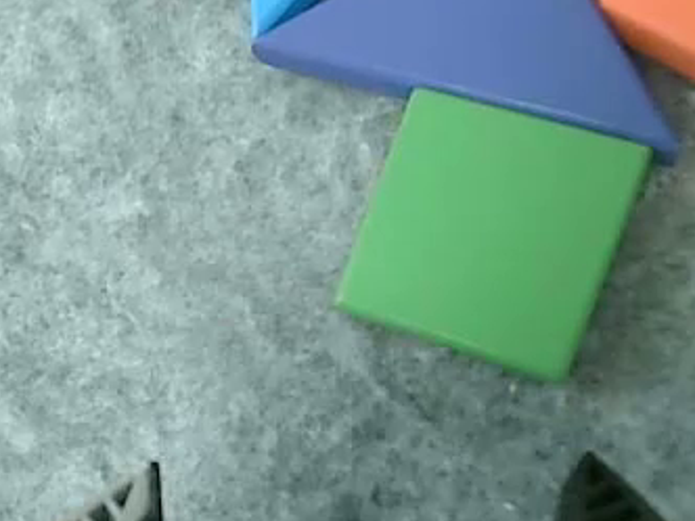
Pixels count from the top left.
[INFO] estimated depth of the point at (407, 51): 13 cm
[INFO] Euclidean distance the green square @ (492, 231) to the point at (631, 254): 2 cm
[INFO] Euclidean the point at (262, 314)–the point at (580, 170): 5 cm
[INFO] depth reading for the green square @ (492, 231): 13 cm
